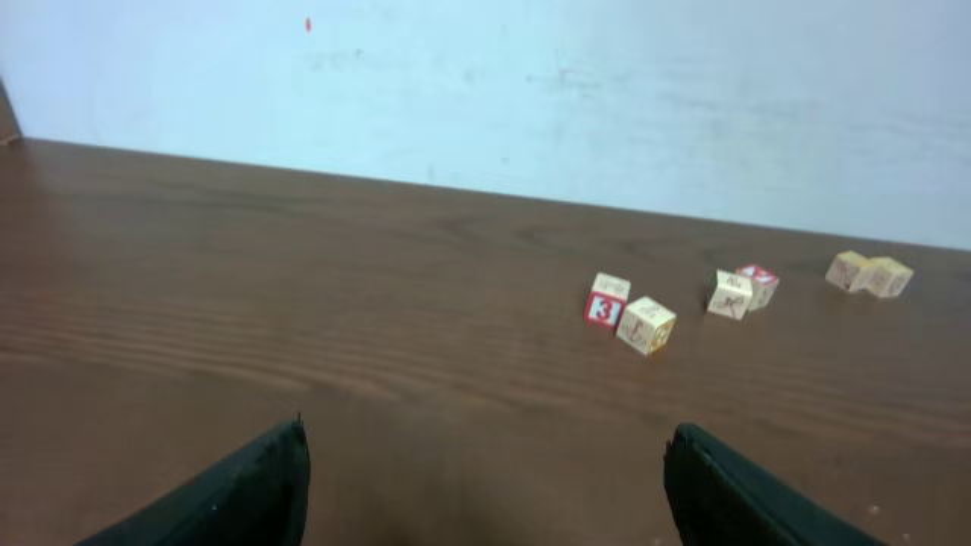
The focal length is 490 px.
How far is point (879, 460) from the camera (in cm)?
32.5
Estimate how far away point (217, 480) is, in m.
0.068
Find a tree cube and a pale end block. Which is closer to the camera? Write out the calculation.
Tree cube: at (645, 326), depth: about 37.8 cm
Pale end block: at (730, 298), depth: about 43.2 cm
Depths: 37.8 < 43.2
Answer: tree cube
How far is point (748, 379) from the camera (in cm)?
37.7
